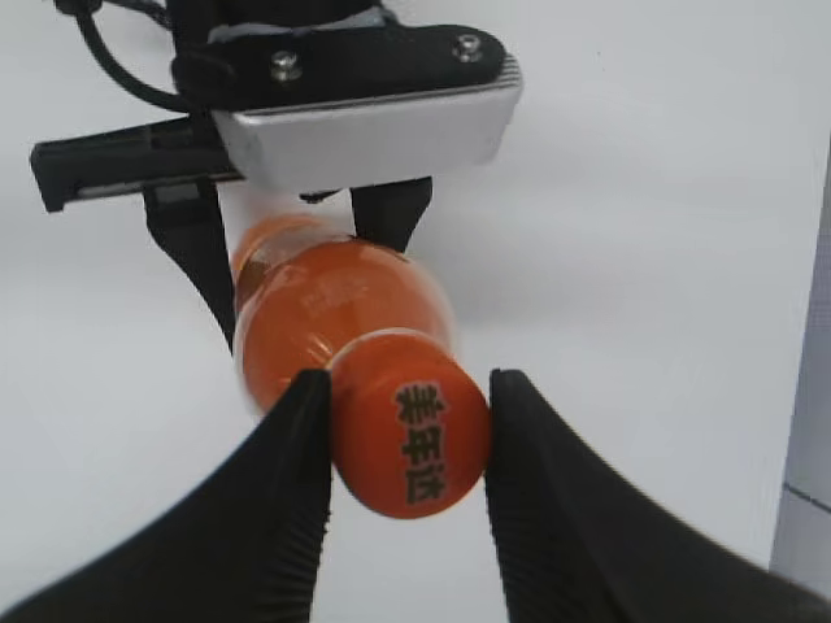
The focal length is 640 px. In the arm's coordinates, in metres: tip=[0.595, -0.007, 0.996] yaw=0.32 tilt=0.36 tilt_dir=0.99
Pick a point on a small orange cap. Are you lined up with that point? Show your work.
Small orange cap: at (410, 415)
Going straight down, the gripper lands at: (412, 421)
Gap right in the image ≈ -0.004 m
Gap up in the image ≈ 0.007 m
Image right, in the arm's axes = (cos(yaw), sin(yaw)) = (cos(0.32), sin(0.32)) = (0.949, 0.315)
Image up, in the arm's axes = (-sin(yaw), cos(yaw)) = (-0.315, 0.949)
Move = gap right × image right + gap up × image up = -0.004 × (0.949, 0.315) + 0.007 × (-0.315, 0.949) = (-0.006, 0.005) m
Goal = tip + move = (0.595, -0.007) + (-0.006, 0.005) = (0.589, -0.002) m
Length of the move = √((-0.006)² + 0.005²) = 0.008 m
Lined up (within 0.02 m)? 0.008 < 0.02, so yes
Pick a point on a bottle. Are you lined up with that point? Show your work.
Bottle: at (333, 301)
Going straight down, the gripper lands at: (412, 421)
Gap right in the image ≈ -0.008 m
Gap up in the image ≈ 0.015 m
Image right, in the arm's axes = (cos(yaw), sin(yaw)) = (cos(0.32), sin(0.32)) = (0.949, 0.315)
Image up, in the arm's axes = (-sin(yaw), cos(yaw)) = (-0.315, 0.949)
Move = gap right × image right + gap up × image up = -0.008 × (0.949, 0.315) + 0.015 × (-0.315, 0.949) = (-0.012, 0.012) m
Goal = tip + move = (0.595, -0.007) + (-0.012, 0.012) = (0.583, 0.005) m
Length of the move = √((-0.012)² + 0.012²) = 0.017 m
Lined up (within 0.02 m)? 0.017 < 0.02, so yes
